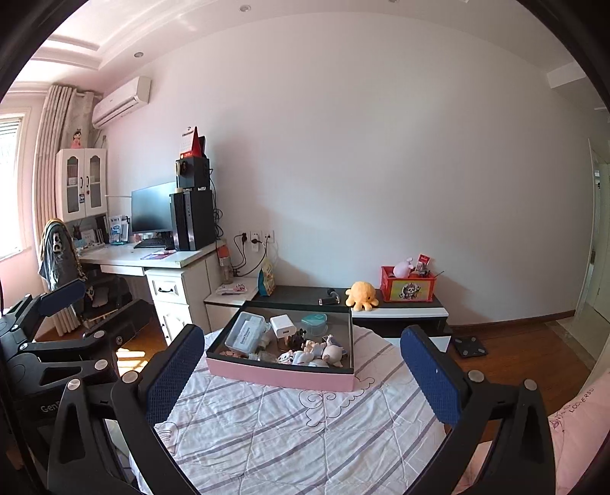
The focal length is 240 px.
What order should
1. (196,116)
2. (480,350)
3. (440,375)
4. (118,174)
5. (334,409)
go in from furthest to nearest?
(118,174)
(196,116)
(480,350)
(334,409)
(440,375)

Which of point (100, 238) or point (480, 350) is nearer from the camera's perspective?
point (480, 350)

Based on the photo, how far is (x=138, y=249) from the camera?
1.494 meters

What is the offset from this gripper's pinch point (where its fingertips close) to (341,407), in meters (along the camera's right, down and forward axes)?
(0.067, 0.208, 0.203)

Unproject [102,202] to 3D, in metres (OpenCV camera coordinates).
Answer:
(-2.018, -0.599, 1.708)

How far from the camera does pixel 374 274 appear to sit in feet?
5.023

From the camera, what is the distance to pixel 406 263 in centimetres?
133.4

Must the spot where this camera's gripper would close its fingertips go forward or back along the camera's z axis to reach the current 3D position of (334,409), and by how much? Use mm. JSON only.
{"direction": "forward", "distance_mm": 202}

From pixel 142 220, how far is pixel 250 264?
959 mm

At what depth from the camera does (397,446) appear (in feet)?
0.784

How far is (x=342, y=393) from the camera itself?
0.366 m

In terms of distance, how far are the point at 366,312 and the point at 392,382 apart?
897 millimetres

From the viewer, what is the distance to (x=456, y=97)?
1.093 meters

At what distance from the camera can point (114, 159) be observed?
1.625 m

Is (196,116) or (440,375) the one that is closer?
(440,375)

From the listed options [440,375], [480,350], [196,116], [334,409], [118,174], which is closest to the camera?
[440,375]

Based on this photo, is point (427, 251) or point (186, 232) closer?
point (186, 232)

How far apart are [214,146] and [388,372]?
5.529 feet

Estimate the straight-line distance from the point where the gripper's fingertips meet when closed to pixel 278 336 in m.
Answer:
0.344

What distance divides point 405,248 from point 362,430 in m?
1.359

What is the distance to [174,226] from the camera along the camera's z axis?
1.289 meters

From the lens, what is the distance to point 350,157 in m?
1.362

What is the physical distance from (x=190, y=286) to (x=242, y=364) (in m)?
0.981

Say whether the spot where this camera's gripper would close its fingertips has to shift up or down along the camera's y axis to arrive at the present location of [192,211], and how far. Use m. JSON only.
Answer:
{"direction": "up", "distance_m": 0.331}

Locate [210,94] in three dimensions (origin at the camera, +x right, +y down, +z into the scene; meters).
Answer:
(-0.686, -1.268, 1.358)

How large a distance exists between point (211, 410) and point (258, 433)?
9.5 cm

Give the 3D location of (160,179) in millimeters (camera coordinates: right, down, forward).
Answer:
(-1142, -669, 1593)
